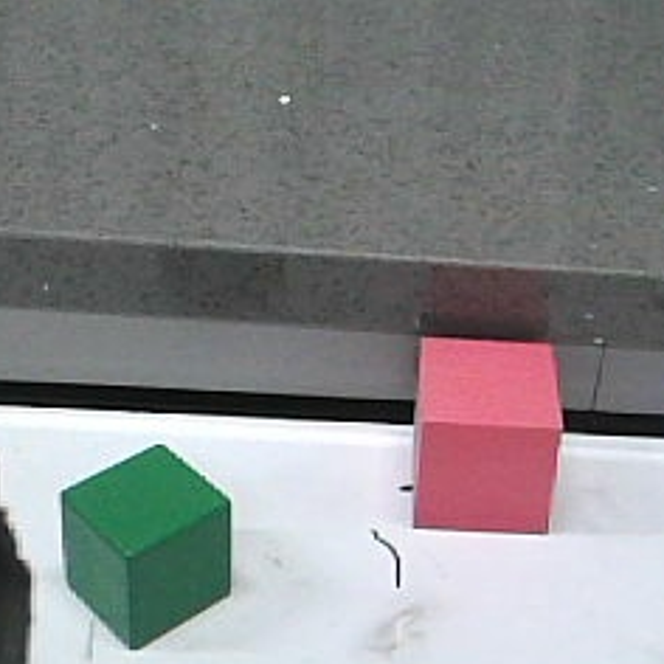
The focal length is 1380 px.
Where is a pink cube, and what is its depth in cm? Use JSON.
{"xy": [488, 395], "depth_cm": 58.5}
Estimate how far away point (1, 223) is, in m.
0.610
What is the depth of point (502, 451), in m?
0.576
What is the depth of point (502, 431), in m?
0.570
